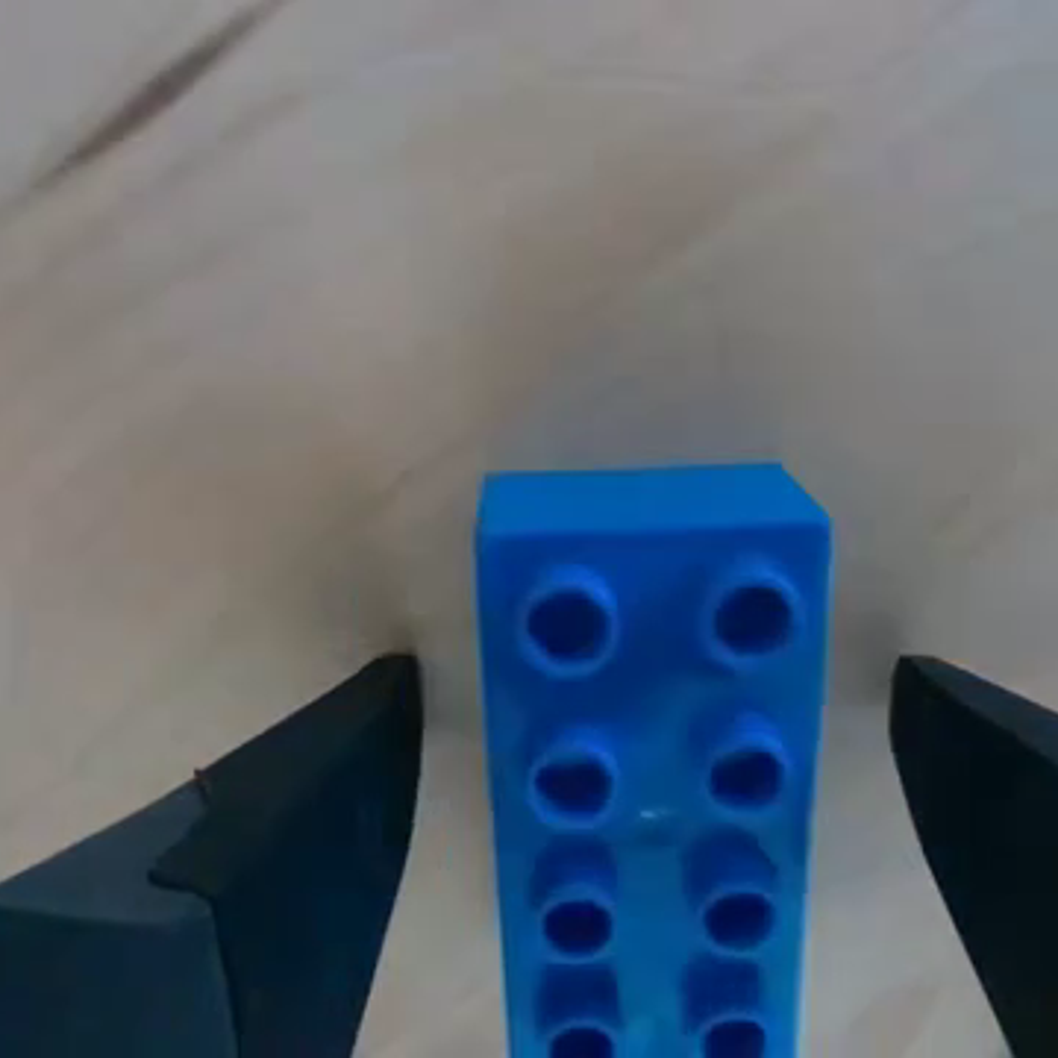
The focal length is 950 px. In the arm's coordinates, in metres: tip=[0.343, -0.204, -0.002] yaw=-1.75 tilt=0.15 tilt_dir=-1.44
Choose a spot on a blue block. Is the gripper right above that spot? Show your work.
Blue block: pixel (653, 771)
Where the gripper would land: (643, 703)
Gap right in the picture ≈ -0.003 m
Gap up in the picture ≈ 0.001 m
Picture right, in the arm's axes = (cos(yaw), sin(yaw)) = (cos(-1.75), sin(-1.75)) = (-0.178, -0.984)
Picture up, in the arm's axes = (-sin(yaw), cos(yaw)) = (0.984, -0.178)
Move = gap right × picture right + gap up × picture up = -0.003 × (-0.178, -0.984) + 0.001 × (0.984, -0.178) = (0.002, 0.003) m
Target = tip + move = (0.343, -0.204) + (0.002, 0.003) = (0.345, -0.201) m
Length of the move = √(0.002² + 0.003²) = 0.004 m
Lined up (within 0.02 m)? 0.004 < 0.02, so yes
